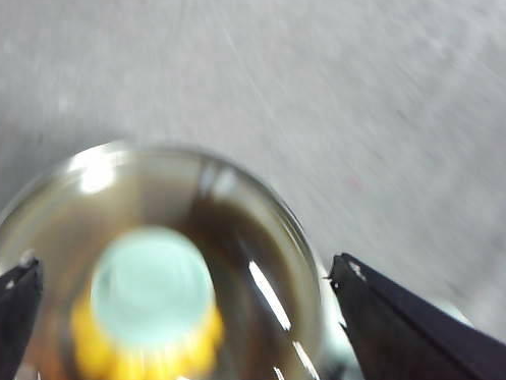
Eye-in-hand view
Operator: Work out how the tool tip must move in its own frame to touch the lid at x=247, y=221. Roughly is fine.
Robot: 0.03 m to the right, 0.04 m down, 0.09 m forward
